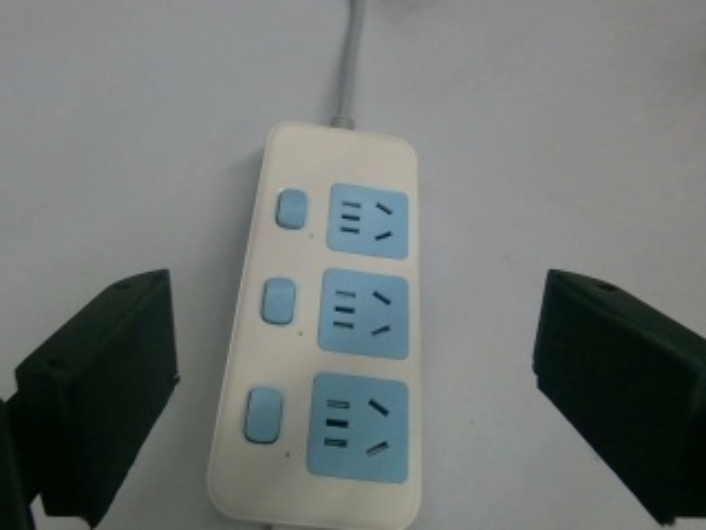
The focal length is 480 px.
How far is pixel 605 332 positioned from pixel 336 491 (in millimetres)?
111

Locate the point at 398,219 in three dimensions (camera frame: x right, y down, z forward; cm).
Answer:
(1.9, -2.0, 21.2)

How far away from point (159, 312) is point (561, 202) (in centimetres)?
24.0

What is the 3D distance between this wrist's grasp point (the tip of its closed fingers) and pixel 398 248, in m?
0.09

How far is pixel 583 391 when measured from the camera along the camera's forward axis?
3.49 inches

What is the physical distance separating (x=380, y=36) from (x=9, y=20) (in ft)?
0.72

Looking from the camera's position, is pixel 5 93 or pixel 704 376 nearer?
pixel 704 376

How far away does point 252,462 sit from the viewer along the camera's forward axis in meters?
0.16

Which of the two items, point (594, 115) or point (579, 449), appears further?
point (594, 115)

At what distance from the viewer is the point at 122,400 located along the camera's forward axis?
74mm

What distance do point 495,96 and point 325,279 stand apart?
0.18 m

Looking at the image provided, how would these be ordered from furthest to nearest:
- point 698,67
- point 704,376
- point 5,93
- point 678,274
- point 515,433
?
point 698,67 > point 678,274 > point 5,93 > point 515,433 > point 704,376

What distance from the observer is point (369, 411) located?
17.3 centimetres

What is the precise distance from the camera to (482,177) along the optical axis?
26.9 cm

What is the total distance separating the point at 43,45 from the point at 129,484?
0.785 ft

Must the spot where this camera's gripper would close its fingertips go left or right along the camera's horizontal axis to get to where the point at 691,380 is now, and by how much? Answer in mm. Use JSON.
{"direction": "right", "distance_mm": 46}

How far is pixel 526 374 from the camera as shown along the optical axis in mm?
222

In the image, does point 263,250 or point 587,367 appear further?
point 263,250

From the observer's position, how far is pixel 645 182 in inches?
11.36

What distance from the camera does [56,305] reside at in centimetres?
19.4

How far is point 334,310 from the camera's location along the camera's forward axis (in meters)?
0.19

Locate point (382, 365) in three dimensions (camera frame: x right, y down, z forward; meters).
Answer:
(0.011, 0.038, 0.182)

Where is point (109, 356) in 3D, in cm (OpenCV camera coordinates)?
(-3.7, 1.4, 7.0)

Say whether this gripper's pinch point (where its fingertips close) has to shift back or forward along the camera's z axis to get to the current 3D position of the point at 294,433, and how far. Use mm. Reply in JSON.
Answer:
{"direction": "forward", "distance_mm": 51}

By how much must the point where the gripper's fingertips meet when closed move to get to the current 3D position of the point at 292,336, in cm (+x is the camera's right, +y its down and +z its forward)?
(-2.3, 2.0, 6.7)

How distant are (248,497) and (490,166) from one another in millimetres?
209

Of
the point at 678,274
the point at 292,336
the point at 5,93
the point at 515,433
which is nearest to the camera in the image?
the point at 292,336
